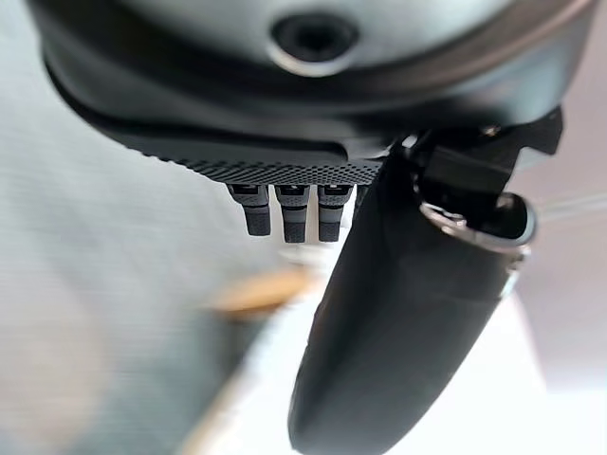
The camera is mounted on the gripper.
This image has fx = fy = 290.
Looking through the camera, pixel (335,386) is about 6.0 cm away.
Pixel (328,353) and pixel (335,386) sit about 0.7 cm from each other.
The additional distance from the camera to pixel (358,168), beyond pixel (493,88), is 3.2 cm.
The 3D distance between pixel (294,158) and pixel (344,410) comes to 5.8 cm.
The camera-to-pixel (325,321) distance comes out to 6.0 cm.
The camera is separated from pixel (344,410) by 6.3 cm.
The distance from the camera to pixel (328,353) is 5.9 cm.
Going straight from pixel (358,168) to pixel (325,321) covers 4.1 cm.
